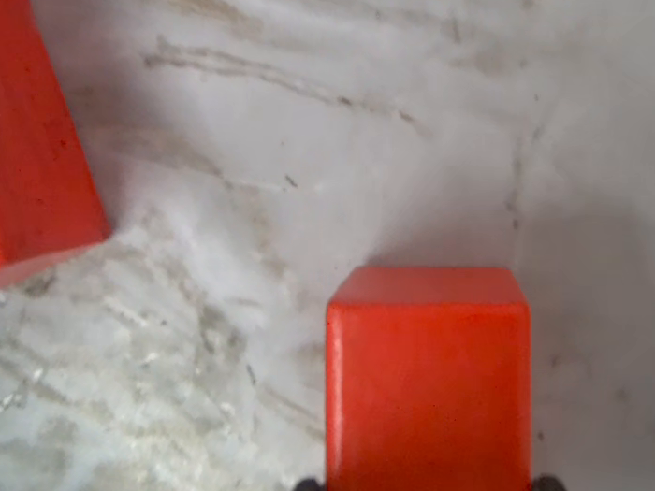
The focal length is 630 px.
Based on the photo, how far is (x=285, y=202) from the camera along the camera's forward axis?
0.124 m

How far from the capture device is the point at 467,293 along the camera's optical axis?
0.313ft

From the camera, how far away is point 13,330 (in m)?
0.142

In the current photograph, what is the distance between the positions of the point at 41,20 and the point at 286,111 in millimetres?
53

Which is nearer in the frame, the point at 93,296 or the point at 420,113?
the point at 420,113

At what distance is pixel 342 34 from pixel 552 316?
2.50 inches

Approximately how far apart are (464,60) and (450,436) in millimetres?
62

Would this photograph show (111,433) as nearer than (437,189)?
No

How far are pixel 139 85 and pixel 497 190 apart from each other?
72 millimetres

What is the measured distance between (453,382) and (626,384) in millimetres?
44

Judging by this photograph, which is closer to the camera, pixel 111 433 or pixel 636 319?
pixel 636 319

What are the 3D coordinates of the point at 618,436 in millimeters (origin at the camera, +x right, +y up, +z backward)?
(54, -33, -114)

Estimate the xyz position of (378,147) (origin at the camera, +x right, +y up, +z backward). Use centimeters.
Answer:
(1.0, 1.8, -11.8)

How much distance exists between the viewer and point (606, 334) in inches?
4.43

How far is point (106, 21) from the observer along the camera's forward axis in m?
0.128

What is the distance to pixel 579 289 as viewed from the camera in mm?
113

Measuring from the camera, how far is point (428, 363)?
90 millimetres

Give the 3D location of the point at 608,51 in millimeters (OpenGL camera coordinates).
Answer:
(52, 33, -105)

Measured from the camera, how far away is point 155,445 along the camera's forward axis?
137 millimetres

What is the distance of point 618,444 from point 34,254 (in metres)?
0.106

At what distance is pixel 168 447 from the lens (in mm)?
136
